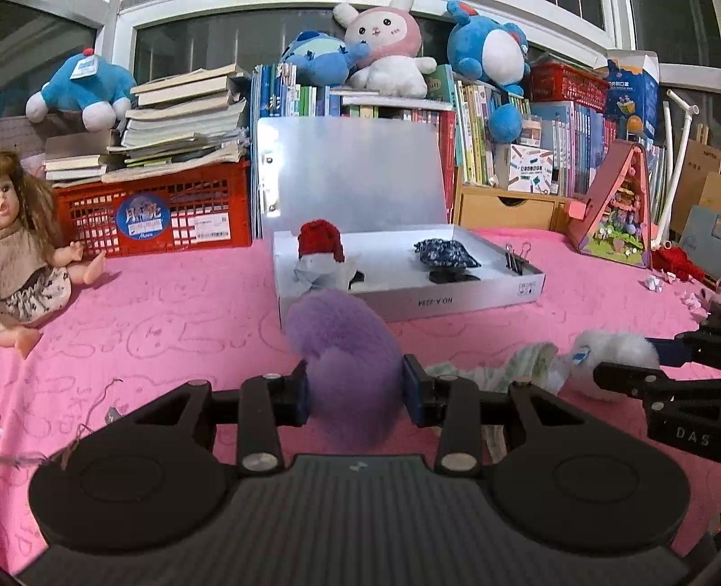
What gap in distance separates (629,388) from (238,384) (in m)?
0.27

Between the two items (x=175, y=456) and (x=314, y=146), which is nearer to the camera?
(x=175, y=456)

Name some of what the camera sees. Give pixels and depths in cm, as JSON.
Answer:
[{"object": "fluffy purple pompom", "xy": [347, 356], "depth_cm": 12.5}]

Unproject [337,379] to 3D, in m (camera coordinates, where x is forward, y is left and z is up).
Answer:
(0.119, 0.008, -0.035)

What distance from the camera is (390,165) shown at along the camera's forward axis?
0.55m

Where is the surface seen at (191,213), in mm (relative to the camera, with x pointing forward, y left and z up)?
(490, 274, 113)

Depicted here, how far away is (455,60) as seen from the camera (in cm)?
57.9

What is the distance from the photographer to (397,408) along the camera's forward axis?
127mm

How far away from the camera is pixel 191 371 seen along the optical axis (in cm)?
23.9

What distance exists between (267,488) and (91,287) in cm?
47.8

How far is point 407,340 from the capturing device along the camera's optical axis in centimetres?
29.6

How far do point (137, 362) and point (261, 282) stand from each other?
0.609 feet

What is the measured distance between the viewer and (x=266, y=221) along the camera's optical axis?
1.588 feet

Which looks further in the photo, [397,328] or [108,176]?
[108,176]

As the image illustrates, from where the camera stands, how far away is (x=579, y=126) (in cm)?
61.0

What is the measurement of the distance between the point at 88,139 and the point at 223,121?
25.0 centimetres

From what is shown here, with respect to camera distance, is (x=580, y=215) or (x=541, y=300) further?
(x=580, y=215)

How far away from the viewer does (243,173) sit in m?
0.48
